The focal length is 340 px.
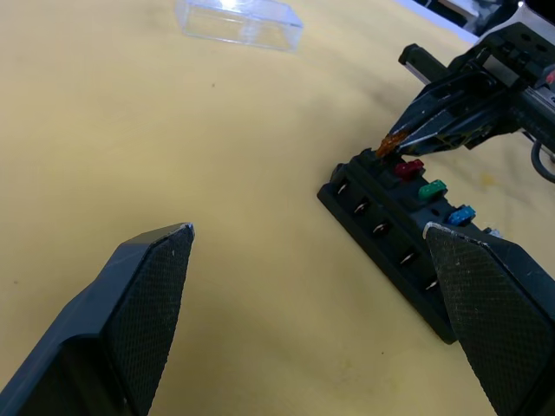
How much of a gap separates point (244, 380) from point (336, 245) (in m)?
0.09

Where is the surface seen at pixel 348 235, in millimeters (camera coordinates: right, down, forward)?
(39, 15, 187)

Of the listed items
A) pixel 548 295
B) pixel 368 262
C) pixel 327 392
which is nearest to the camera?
pixel 548 295

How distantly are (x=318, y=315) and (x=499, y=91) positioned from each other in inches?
5.84

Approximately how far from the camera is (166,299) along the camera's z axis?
81 millimetres

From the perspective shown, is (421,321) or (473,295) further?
(421,321)

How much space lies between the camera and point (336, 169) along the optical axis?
0.623 ft

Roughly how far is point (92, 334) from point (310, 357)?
0.314 feet

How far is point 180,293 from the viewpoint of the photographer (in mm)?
93

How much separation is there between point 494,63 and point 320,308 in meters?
0.15

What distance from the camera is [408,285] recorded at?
0.16 m

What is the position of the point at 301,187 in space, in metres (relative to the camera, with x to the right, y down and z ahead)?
(0.014, -0.011, 0.197)

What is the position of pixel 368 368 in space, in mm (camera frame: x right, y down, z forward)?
(37, 65, 136)

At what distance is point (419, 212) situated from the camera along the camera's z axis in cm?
16.7

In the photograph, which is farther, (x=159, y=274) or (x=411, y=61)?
(x=411, y=61)

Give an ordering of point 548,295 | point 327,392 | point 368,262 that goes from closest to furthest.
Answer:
point 548,295 → point 327,392 → point 368,262

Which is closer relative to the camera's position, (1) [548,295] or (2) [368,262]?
(1) [548,295]

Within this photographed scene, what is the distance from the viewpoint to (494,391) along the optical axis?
0.07 meters

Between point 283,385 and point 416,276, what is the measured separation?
0.09 m

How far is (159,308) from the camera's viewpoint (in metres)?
0.08

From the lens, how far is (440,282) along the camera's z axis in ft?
0.32

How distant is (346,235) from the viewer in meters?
0.19

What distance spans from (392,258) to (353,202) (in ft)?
0.12
